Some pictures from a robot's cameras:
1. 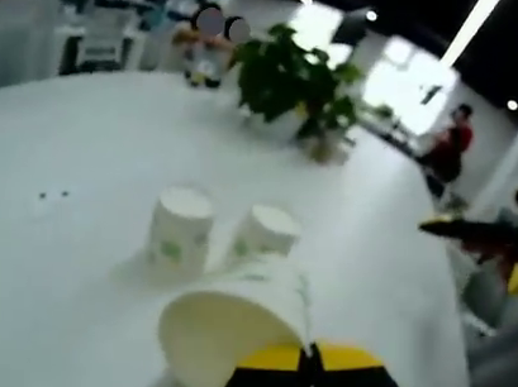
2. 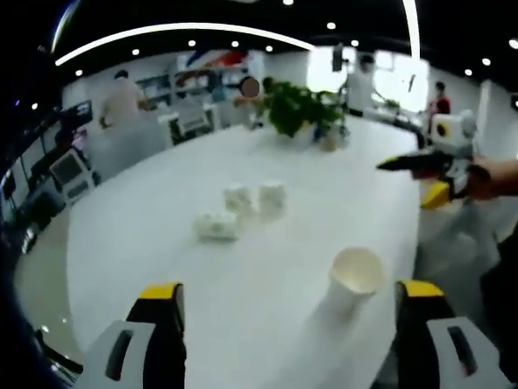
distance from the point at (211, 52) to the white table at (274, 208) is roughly 5937 millimetres
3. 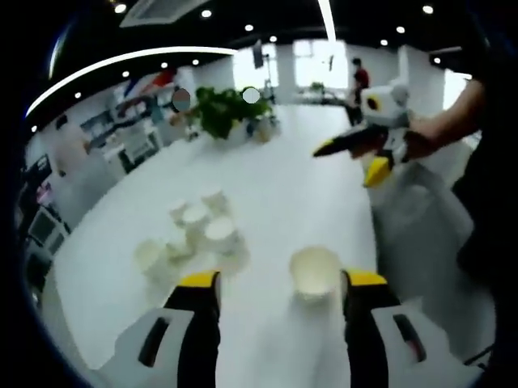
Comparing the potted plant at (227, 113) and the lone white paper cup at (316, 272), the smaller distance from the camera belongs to the lone white paper cup.
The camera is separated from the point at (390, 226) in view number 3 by 296 millimetres.
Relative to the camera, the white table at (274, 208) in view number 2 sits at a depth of 419 millimetres.
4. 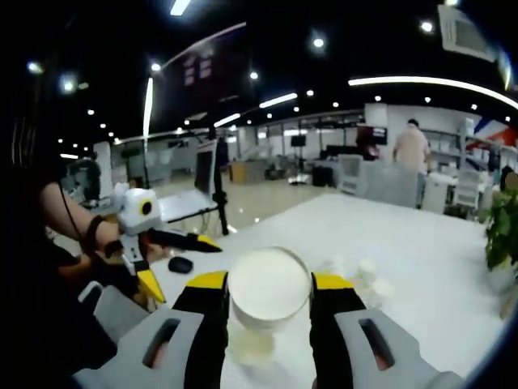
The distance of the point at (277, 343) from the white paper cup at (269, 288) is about 272 millimetres.
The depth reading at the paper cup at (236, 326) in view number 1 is 99 millimetres.
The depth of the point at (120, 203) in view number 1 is 318 millimetres.
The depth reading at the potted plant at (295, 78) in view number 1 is 565 millimetres.
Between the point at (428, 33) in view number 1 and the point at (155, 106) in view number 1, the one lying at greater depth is the point at (428, 33) in view number 1.
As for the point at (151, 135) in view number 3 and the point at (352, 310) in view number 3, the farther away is the point at (151, 135) in view number 3.
